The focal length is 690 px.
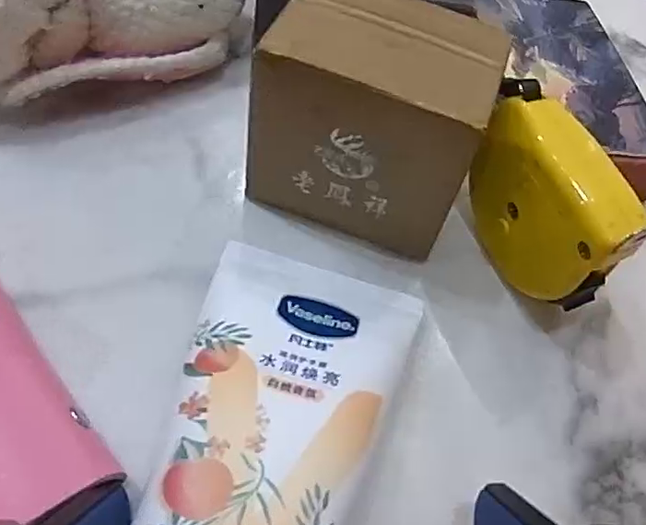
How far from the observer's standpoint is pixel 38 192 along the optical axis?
0.198 m

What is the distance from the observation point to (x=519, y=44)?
0.229 metres

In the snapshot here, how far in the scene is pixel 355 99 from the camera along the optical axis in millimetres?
161

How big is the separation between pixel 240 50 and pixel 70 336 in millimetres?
122

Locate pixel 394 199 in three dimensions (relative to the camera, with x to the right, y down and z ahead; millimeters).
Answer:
(19, -17, 182)

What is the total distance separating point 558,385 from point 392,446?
0.053 meters

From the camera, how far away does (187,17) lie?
205mm

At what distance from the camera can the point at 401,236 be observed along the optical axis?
0.635ft

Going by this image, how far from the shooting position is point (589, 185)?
6.40 inches

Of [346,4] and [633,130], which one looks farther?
[633,130]

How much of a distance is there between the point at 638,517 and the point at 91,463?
0.143 meters

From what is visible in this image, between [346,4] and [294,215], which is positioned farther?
[294,215]

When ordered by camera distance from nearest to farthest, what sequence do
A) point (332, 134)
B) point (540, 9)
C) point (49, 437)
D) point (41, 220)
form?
1. point (49, 437)
2. point (332, 134)
3. point (41, 220)
4. point (540, 9)

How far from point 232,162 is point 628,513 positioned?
0.156m

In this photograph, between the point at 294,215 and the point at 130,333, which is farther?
the point at 294,215

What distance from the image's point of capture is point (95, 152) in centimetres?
20.9

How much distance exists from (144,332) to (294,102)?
0.234 feet

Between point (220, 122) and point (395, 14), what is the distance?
0.074 meters

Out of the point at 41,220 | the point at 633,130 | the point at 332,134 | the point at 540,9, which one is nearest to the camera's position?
the point at 332,134

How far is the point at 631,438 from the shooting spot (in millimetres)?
180

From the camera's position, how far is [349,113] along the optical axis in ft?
0.539

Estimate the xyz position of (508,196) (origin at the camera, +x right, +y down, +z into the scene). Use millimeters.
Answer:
(51, -19, 186)

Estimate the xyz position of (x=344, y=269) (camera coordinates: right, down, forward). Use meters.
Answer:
(0.006, 0.002, 0.197)
